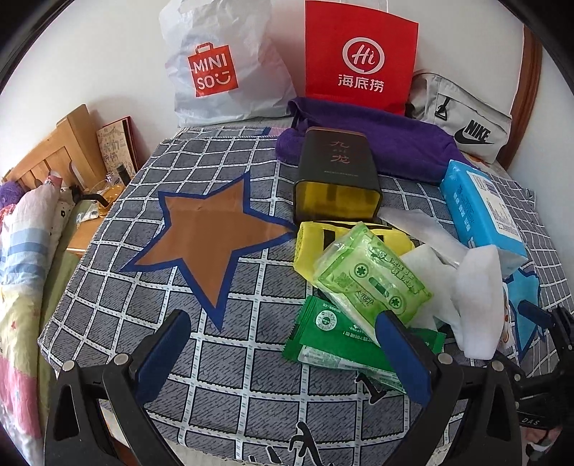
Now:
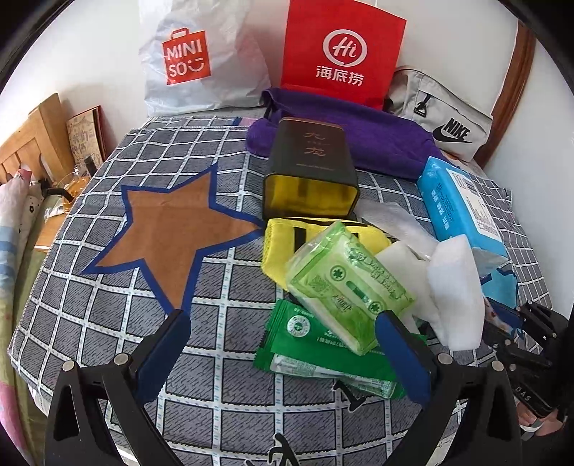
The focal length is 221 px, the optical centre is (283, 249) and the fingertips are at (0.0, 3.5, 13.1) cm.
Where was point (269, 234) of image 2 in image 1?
[300, 236]
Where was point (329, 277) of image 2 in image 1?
[353, 274]
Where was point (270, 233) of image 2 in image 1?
[302, 235]
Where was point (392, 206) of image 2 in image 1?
[415, 209]
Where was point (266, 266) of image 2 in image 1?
[297, 265]
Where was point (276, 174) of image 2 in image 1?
[305, 181]
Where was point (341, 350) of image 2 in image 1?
[365, 343]
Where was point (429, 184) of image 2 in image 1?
[451, 186]
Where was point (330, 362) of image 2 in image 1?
[354, 355]
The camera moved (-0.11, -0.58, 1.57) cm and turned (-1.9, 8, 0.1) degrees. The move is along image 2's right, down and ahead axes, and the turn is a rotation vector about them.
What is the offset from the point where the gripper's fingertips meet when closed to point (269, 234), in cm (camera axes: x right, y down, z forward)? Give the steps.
Match in image 1: (300, 236)
Lens distortion: small
Without the rotation = (300, 236) rotated by (1.9, -8, -0.1) degrees = (269, 229)
Disparity in y = 229 - 234 = -5 px, too small to triangulate
Depth: about 17.7 cm
Right of the camera = (x - centre x) * depth / focal length = (269 - 283) * 17.7 / 221 = -1.1 cm
Down from the camera = (y - centre y) * depth / focal length = (234 - 249) * 17.7 / 221 = -1.2 cm
Offset = (right, down, depth) - fingertips = (-1.1, -1.2, 17.7) - (0.0, 3.5, 13.1) = (-1.1, -4.7, 4.6) cm
Is that point where the fingertips would close? no
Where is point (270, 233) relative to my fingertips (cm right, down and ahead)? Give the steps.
Match in image 1: (302, 235)
Lens distortion: small
Without the rotation = (302, 235) rotated by (1.9, -8, -0.1) degrees = (271, 228)
Disparity in y = 228 - 233 = -5 px, too small to triangulate
Depth: about 17.5 cm
Right of the camera = (x - centre x) * depth / focal length = (270 - 283) * 17.5 / 221 = -1.0 cm
Down from the camera = (y - centre y) * depth / focal length = (233 - 249) * 17.5 / 221 = -1.3 cm
Offset = (right, down, depth) - fingertips = (-1.0, -1.3, 17.5) - (0.0, 3.5, 13.1) = (-1.0, -4.8, 4.4) cm
Is that point where the fingertips would close? no
